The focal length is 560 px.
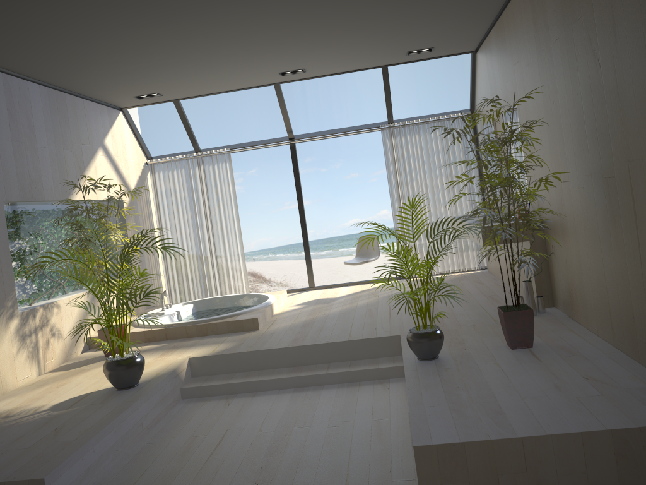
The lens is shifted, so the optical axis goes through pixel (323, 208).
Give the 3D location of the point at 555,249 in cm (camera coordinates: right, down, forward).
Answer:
(192, 34, 461)

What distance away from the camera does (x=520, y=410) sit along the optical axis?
2.81m

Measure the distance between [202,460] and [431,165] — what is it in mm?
5063

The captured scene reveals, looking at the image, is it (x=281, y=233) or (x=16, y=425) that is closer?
(x=16, y=425)

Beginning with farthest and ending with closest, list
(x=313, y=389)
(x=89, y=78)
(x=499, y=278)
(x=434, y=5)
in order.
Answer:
(x=499, y=278) > (x=89, y=78) > (x=434, y=5) > (x=313, y=389)

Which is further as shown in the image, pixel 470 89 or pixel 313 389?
pixel 470 89

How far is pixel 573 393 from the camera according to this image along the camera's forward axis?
116 inches

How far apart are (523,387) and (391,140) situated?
4.74m

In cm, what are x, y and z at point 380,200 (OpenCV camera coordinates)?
(182, -27, 1783)

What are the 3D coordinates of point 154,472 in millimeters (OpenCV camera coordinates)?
(-987, 1547, 3279)

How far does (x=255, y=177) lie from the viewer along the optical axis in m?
17.7

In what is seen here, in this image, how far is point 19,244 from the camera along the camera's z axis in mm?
5008

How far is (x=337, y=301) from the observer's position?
6.60 m

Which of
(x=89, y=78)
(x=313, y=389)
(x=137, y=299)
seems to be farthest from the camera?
(x=137, y=299)

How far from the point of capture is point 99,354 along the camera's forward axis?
5.47 m

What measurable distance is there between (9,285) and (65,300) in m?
0.83

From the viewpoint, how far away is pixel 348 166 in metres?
17.9

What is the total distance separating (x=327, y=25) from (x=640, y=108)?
116 inches

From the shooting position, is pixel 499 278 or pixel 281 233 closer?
pixel 499 278

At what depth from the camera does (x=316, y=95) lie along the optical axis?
58.8ft

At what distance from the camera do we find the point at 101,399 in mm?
3977

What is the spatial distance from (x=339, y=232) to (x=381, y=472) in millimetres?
15059

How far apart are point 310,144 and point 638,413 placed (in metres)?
15.8
